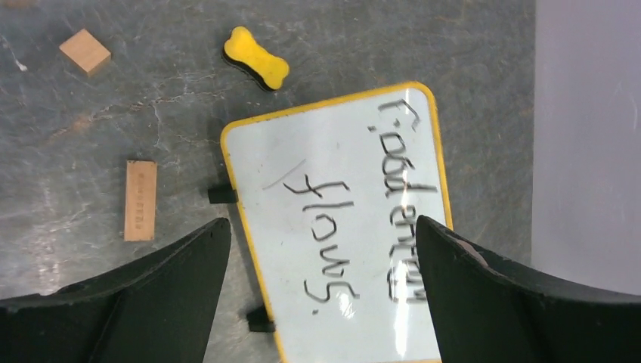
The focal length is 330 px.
Operator: The small wooden block at <140, 169> — real length?
Options: 1.9 in | 0.8 in | 2.9 in | 1.2 in
Robot: 2.9 in
Operator: I'd like the distance from the camera to the board at <335, 160>.
Options: 12.5 in | 18.5 in | 27.6 in | 8.4 in
Robot: 12.5 in
Operator: Which is the far one, the yellow eraser at <267, 67> or the small wooden block at <140, 169>?
Options: the yellow eraser | the small wooden block
Robot: the yellow eraser
